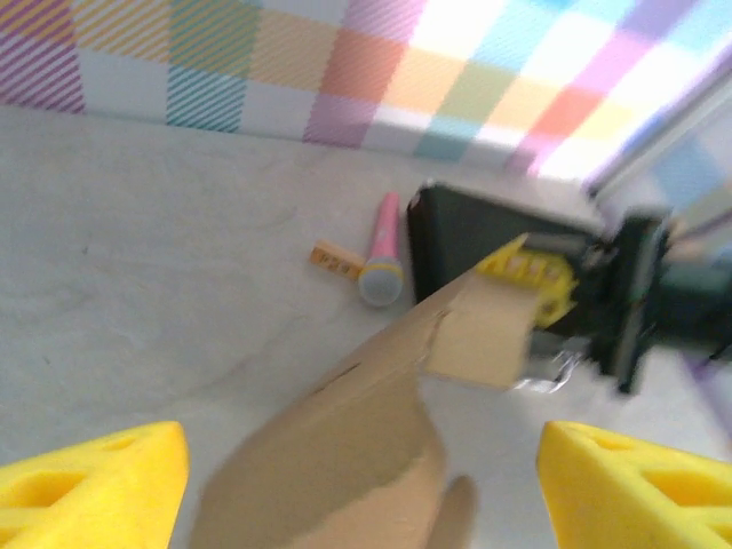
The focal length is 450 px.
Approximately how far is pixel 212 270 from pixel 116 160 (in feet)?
0.565

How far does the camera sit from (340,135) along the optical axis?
0.635 m

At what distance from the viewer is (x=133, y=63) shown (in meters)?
0.486

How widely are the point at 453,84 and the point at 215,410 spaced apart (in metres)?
0.497

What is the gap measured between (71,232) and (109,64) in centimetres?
19.1

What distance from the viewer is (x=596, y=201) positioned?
2.881 feet

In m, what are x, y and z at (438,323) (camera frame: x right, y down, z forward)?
(0.035, 0.021, 0.198)

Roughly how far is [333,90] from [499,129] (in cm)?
27.7

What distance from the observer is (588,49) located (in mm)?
596

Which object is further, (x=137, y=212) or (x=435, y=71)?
(x=435, y=71)

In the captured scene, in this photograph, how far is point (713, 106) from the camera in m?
0.705

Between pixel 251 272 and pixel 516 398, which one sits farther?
pixel 516 398

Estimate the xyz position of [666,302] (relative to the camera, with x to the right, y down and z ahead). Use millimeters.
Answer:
(158, 14, 229)

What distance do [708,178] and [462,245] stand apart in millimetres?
495

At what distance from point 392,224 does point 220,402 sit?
29.1 centimetres

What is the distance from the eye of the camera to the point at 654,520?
5.8 cm

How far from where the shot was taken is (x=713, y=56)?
65.7cm

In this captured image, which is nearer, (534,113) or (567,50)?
(567,50)

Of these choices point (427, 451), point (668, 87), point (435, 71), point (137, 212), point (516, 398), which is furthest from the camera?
point (668, 87)

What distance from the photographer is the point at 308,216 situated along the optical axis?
559 millimetres

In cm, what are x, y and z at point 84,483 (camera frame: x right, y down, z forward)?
(-4.1, 3.1, 6.7)

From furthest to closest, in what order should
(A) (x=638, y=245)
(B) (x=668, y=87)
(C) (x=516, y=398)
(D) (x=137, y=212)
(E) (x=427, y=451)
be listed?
(B) (x=668, y=87) → (C) (x=516, y=398) → (D) (x=137, y=212) → (A) (x=638, y=245) → (E) (x=427, y=451)

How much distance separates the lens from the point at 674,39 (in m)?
0.613
